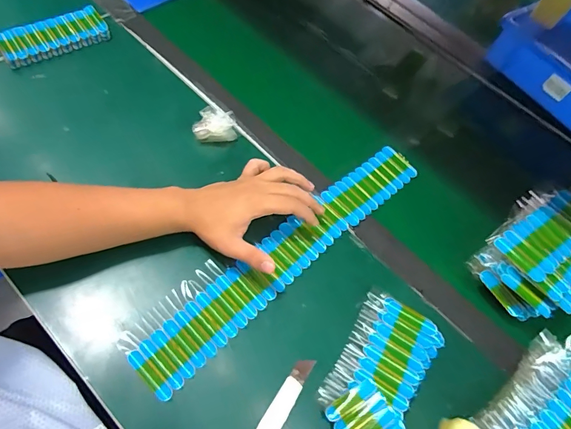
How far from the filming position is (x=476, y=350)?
1.571 feet

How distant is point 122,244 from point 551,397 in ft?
1.536

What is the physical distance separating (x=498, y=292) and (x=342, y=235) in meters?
0.197

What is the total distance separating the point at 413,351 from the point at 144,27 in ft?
2.043

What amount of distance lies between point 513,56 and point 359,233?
488 mm

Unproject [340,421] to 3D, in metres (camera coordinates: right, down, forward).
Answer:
(0.055, 0.211, 0.391)

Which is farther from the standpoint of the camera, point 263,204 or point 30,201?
point 263,204

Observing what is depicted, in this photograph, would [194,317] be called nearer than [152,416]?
No

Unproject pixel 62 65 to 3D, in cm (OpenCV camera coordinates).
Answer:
(-33.6, -22.2, 56.2)

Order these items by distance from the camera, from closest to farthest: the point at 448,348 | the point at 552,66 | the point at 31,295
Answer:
the point at 31,295 < the point at 448,348 < the point at 552,66

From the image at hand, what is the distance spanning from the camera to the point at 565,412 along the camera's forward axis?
389mm

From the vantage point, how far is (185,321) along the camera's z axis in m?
0.415

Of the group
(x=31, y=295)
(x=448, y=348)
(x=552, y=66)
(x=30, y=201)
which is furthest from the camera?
(x=552, y=66)

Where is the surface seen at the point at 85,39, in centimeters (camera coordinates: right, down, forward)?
(-30.7, -26.7, 57.7)

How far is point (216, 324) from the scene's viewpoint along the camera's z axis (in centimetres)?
42.1

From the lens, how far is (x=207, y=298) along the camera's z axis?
43.4cm

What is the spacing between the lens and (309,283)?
473 millimetres

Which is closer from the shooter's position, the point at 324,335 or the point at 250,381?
the point at 250,381

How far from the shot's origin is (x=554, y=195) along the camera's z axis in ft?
1.776

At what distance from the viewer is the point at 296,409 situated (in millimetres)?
399

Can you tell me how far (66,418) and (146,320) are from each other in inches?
5.47

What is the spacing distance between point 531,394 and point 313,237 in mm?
274

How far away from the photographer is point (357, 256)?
1.654ft
